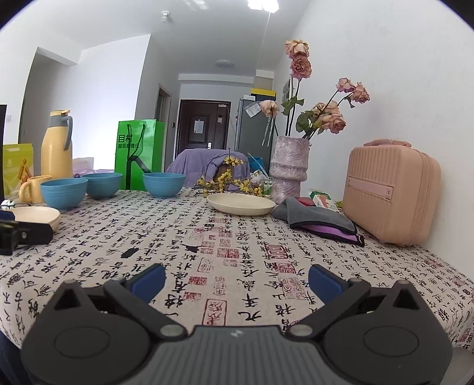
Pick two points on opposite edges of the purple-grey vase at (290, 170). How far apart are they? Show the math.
Real size ≈ 12.6 cm
Opposite edges: (270, 169), (306, 171)
Apparent size = sqrt((306 - 270)^2 + (171 - 169)^2) = 36 px
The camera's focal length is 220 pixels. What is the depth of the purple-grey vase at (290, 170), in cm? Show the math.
Distance = focal length * real size / apparent size = 220 * 12.6 / 36 = 77.0 cm
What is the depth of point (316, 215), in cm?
47.9
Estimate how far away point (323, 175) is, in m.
1.29
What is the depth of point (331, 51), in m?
1.07
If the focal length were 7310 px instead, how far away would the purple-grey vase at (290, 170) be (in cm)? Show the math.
Distance = focal length * real size / apparent size = 7310 * 12.6 / 36 = 2558.5 cm
